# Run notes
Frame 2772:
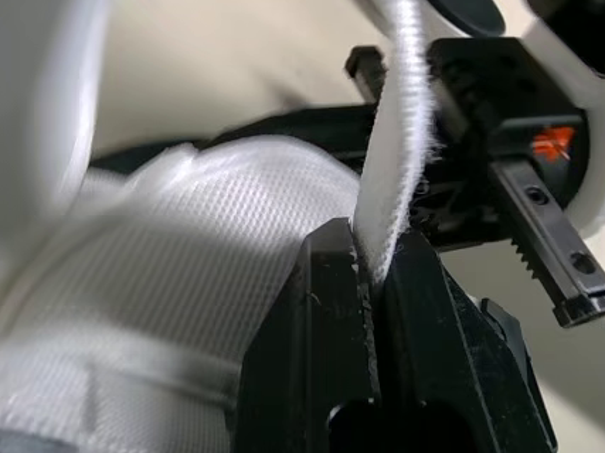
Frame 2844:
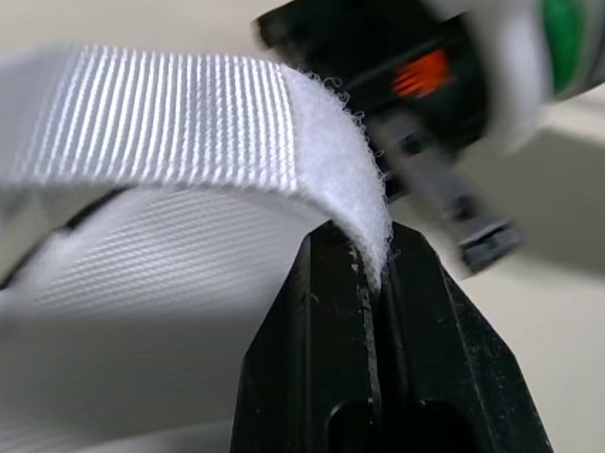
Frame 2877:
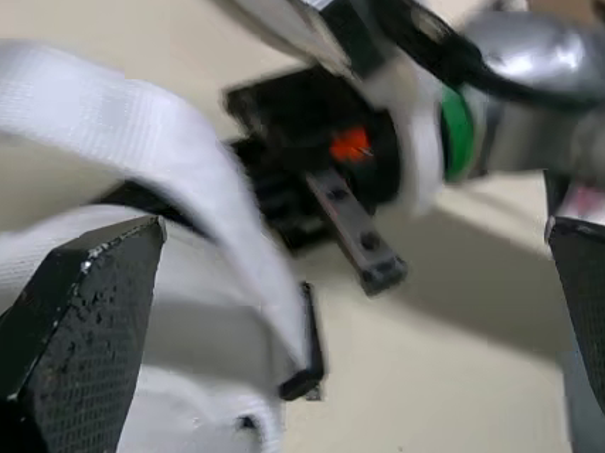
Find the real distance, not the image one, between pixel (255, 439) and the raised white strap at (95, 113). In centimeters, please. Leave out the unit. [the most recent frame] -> 11
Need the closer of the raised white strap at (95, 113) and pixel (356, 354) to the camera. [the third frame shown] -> raised white strap at (95, 113)
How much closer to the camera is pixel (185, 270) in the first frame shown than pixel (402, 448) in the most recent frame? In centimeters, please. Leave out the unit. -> 11
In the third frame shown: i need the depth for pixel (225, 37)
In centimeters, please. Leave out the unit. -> 32
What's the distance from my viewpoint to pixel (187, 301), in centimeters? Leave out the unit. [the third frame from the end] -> 9
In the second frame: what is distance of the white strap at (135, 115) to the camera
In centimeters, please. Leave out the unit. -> 7
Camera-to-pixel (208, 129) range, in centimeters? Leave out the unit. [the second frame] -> 7
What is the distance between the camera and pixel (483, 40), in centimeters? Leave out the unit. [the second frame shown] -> 13
